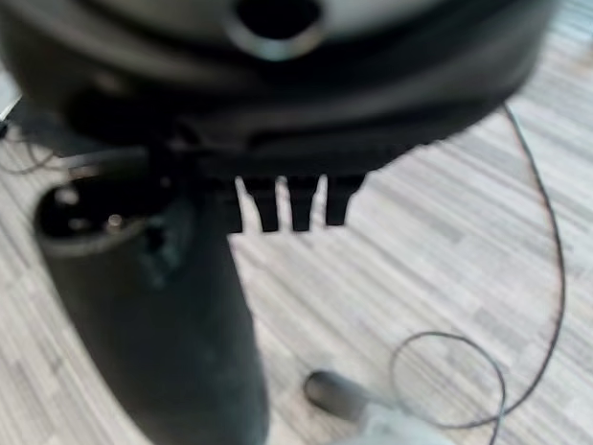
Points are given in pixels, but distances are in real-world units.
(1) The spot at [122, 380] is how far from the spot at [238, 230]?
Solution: 7.9 cm
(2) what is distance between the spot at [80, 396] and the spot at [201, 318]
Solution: 77.1 cm
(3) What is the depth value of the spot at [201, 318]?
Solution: 7.2 cm
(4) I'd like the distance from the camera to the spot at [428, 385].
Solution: 51.3 cm
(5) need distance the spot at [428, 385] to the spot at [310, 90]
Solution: 61.0 cm
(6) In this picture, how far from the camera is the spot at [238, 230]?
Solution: 14.0 cm
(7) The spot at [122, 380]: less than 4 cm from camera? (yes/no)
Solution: no
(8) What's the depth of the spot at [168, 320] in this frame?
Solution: 6.7 cm
